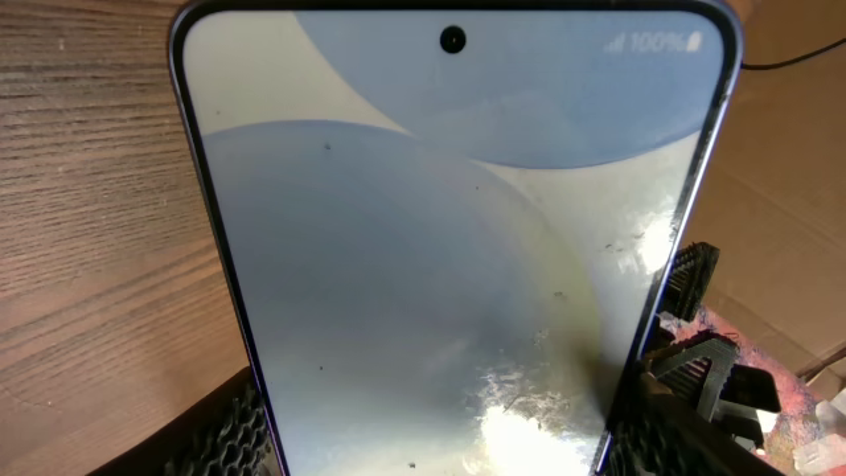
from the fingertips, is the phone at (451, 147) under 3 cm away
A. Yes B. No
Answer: B
